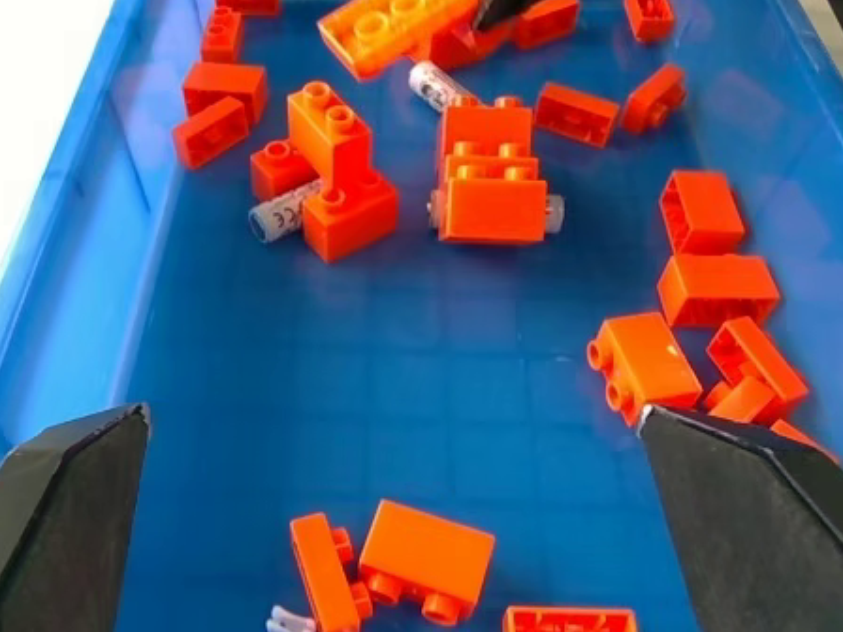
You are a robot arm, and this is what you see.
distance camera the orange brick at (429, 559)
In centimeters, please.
17.7
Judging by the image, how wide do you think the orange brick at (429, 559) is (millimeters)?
20
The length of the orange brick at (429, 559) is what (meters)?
0.029
